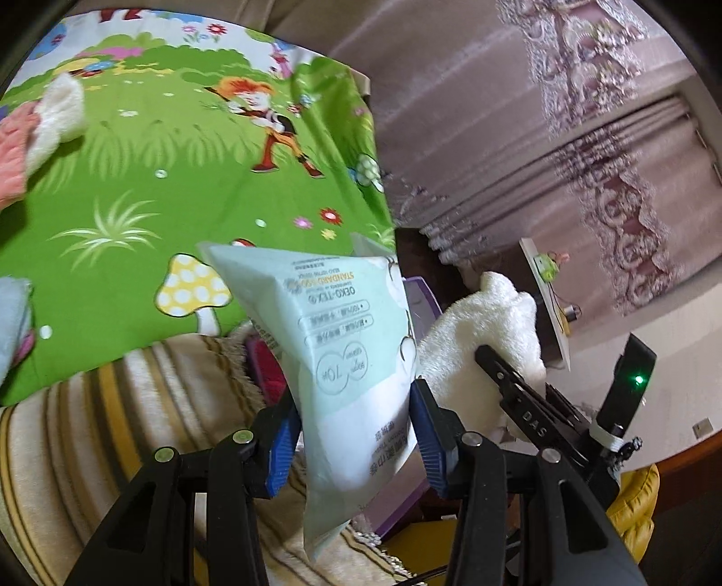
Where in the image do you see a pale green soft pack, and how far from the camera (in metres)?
(343, 343), 0.094 metres

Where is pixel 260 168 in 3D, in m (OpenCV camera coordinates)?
(-0.114, -0.170, 0.286)

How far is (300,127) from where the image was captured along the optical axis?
375 mm

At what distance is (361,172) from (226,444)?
416 millimetres

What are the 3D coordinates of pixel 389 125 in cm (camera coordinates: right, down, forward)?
(9.9, -55.9, 70.1)

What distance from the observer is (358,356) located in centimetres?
9.7

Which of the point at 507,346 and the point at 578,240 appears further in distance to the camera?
the point at 578,240

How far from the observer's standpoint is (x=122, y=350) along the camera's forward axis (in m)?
0.14

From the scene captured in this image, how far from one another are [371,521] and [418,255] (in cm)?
164.7

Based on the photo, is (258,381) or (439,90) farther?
(439,90)

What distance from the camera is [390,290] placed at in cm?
11.7

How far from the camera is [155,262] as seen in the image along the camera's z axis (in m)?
0.18

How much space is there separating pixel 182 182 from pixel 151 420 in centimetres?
21.9

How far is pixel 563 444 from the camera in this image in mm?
120

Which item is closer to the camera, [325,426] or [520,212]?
[325,426]

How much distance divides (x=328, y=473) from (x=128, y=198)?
258 millimetres

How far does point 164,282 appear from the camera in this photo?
17.8 cm

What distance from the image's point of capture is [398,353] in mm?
113

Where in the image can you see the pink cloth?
(11, 158)
